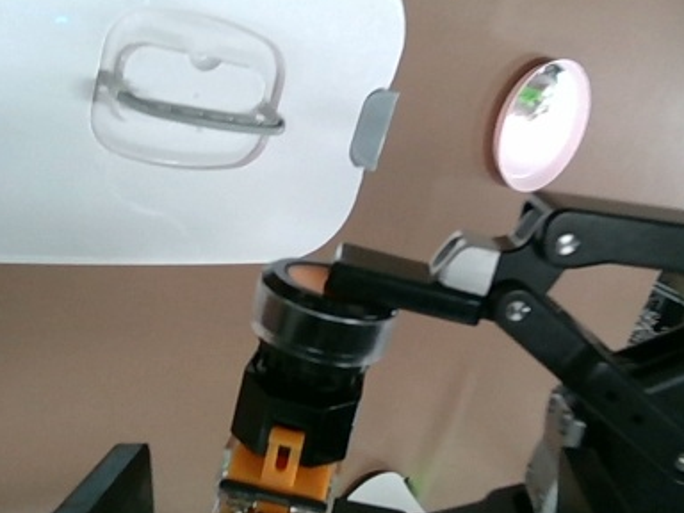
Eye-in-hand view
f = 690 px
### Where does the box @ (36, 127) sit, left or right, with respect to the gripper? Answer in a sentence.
With respect to the fingers, the box @ (36, 127) is located on the left.

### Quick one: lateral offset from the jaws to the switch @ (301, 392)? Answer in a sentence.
The left-right offset of the switch @ (301, 392) with respect to the end effector is 1.3 cm to the left.

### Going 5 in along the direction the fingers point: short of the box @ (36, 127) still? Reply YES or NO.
YES

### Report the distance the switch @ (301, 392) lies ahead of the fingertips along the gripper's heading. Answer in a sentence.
In the pointing direction, the distance still to close between the jaws and the switch @ (301, 392) is 0.9 cm.

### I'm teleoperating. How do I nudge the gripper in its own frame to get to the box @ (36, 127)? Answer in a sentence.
You'd move 18.8 cm to the left, 9.6 cm up and 22.0 cm forward.

